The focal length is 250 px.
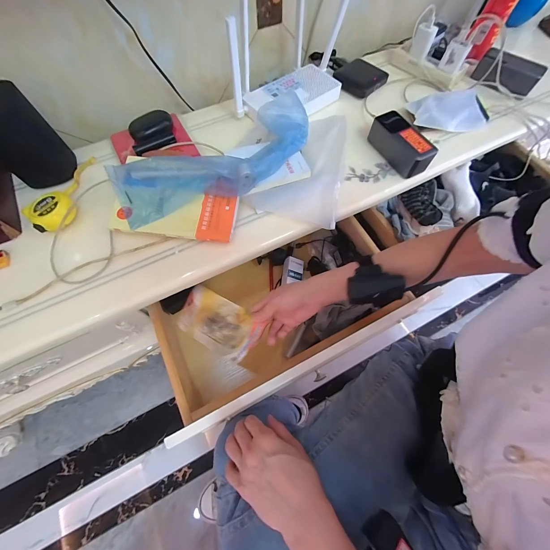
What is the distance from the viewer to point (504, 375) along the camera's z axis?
19.2cm

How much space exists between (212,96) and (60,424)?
3.392 feet

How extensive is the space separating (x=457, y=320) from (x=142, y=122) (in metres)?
1.090

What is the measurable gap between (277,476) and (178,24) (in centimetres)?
76.8

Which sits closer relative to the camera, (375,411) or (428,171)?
(375,411)

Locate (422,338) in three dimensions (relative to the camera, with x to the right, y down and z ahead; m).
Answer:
(0.242, 0.105, 0.417)

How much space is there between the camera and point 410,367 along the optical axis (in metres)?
0.362

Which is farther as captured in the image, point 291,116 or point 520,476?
point 291,116

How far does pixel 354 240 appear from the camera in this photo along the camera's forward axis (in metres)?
0.592

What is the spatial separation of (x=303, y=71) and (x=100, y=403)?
1.090 metres

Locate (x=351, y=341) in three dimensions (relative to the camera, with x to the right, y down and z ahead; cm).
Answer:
(12.7, 10.9, 42.1)

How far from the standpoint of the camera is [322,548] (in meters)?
0.219

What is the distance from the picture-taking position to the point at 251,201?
467 mm

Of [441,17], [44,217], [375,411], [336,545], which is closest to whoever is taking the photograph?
[336,545]

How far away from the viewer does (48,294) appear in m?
0.401

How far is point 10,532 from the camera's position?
0.674 metres

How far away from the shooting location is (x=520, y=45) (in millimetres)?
764

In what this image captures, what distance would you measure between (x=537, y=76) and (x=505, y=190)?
26.4cm

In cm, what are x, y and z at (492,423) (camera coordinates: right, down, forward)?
(16.1, 11.0, 18.9)

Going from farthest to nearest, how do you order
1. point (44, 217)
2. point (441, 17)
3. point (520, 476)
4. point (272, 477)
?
point (441, 17)
point (44, 217)
point (272, 477)
point (520, 476)

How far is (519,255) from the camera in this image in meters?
0.249

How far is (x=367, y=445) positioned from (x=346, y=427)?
0.028 meters
